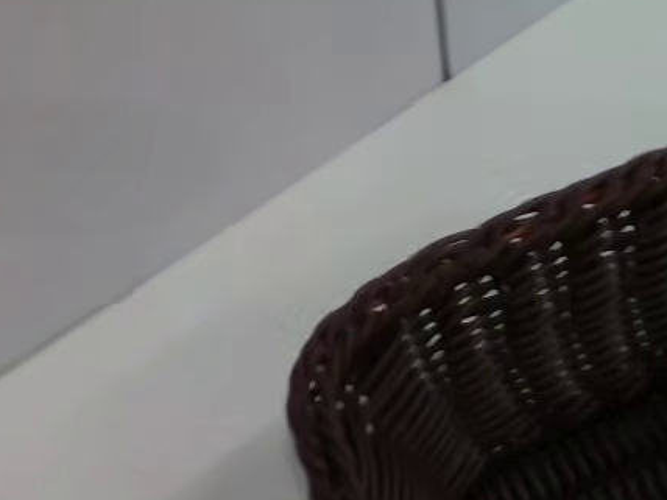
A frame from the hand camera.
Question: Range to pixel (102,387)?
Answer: Around 457 millimetres.

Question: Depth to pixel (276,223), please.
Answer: The camera is 490 millimetres from pixel (276,223).

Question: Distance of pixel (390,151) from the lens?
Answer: Depth: 504 millimetres.

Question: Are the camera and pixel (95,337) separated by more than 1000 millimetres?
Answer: No.

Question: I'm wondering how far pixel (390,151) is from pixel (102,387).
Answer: It comes to 191 millimetres.

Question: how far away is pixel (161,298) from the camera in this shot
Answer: Close to 477 millimetres.

